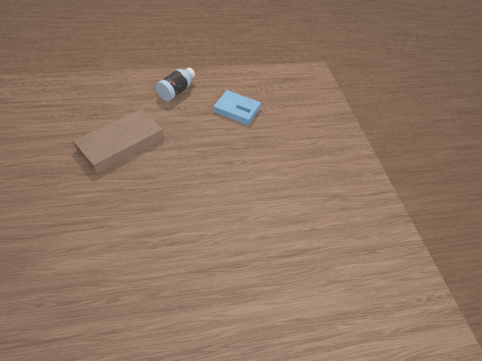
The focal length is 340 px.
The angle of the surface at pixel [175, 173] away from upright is 90°.
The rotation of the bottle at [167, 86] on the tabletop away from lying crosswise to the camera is 55°.
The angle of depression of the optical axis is 53°.
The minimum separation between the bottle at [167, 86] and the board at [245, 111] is 10 cm.
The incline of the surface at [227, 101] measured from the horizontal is 0°.
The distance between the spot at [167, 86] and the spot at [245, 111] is 21 cm.
